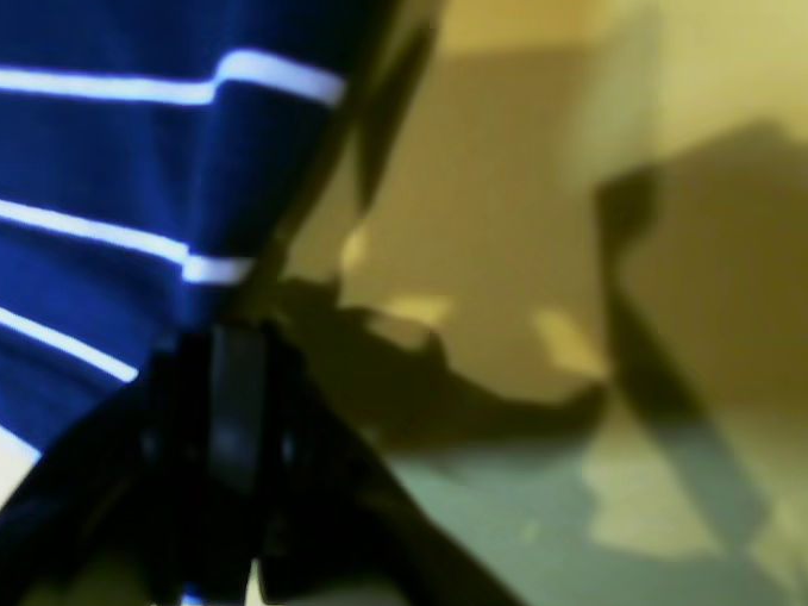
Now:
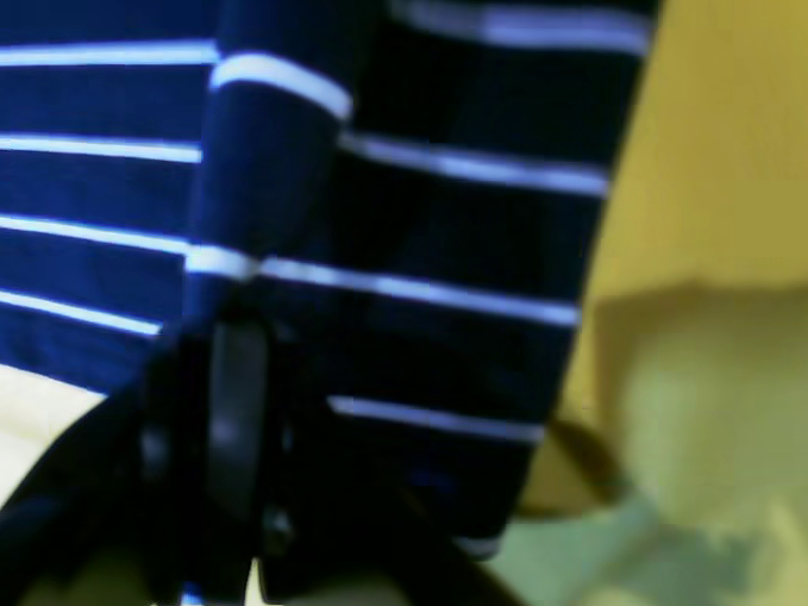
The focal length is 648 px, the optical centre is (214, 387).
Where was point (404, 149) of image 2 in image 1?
out of view
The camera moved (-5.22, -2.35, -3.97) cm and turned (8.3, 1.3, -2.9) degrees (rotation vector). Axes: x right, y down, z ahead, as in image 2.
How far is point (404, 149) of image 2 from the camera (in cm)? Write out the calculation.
Same point in image 1: out of view, so can't triangulate
Depth by eye ≈ 13.5 cm
